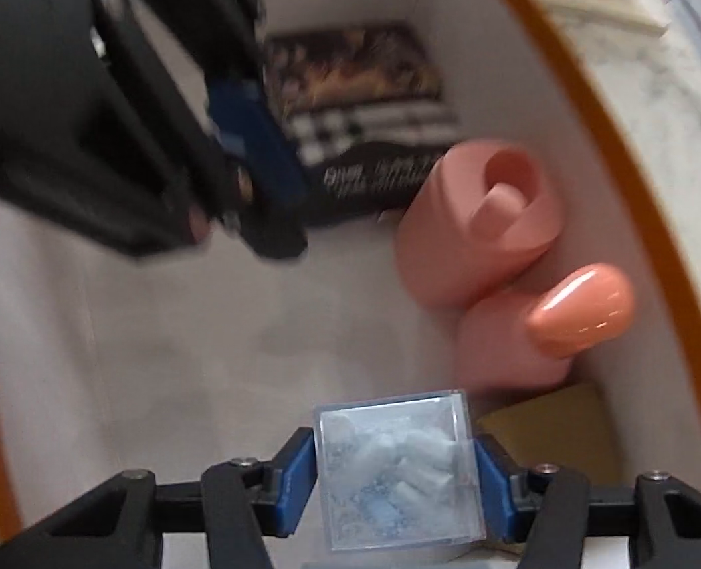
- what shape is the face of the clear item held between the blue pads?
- It's roughly square.
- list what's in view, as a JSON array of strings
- ["clear square case with whitish pieces inside", "two pink containers", "tan block or box", "dark package with a checked pattern", "white bin with orange rim", "black gripper with blue pads"]
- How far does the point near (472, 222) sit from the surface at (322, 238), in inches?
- ~3.7 inches
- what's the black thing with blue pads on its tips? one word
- Gripper
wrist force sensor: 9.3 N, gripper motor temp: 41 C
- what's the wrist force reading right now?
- The wrist force sensor reads 9.3 N.
